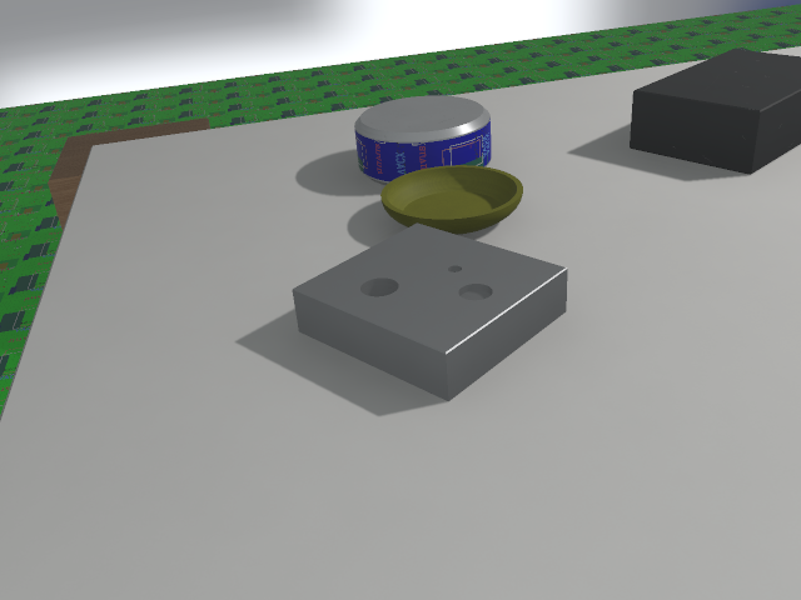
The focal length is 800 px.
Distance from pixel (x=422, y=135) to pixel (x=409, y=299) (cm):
17
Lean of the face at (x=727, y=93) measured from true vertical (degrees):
90
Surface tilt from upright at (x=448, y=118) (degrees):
90
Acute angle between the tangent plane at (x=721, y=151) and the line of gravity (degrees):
0
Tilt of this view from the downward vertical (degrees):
61
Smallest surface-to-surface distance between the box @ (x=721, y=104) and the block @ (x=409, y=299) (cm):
19
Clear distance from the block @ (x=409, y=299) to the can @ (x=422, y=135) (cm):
9
